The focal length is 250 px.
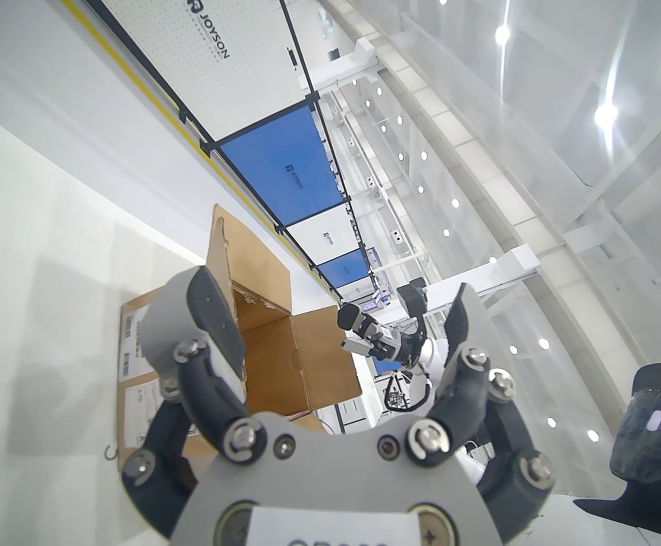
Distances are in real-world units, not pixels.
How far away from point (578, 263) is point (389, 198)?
184.36 inches

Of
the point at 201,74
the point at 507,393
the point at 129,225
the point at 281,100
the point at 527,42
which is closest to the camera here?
the point at 507,393

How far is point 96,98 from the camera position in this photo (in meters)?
1.218

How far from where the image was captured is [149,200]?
1385mm

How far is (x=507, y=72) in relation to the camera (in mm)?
4042

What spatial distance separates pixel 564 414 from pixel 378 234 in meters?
5.695

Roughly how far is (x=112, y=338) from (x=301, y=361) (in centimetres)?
36.0

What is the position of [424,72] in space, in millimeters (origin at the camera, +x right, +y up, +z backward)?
(2128, 4846, -5714)

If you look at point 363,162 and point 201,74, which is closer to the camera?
point 201,74

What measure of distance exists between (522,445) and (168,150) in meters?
2.271

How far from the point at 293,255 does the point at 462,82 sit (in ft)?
16.690

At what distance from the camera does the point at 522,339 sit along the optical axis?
16.984ft

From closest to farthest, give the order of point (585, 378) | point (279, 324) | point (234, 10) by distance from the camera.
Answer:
point (279, 324)
point (234, 10)
point (585, 378)

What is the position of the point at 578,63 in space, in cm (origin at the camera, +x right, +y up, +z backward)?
(342.3, 295.8, -298.7)

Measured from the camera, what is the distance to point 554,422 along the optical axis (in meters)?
4.730

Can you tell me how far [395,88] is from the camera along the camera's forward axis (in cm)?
632.3

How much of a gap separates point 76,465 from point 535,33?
599.2 centimetres

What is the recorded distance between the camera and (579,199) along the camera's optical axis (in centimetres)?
385.6

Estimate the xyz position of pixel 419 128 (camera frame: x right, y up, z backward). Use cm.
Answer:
(206.3, 359.4, -600.7)

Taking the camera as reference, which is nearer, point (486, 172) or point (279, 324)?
point (279, 324)

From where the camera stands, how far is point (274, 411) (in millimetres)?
544

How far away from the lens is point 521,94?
4003 mm

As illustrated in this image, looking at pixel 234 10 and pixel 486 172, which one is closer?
pixel 234 10
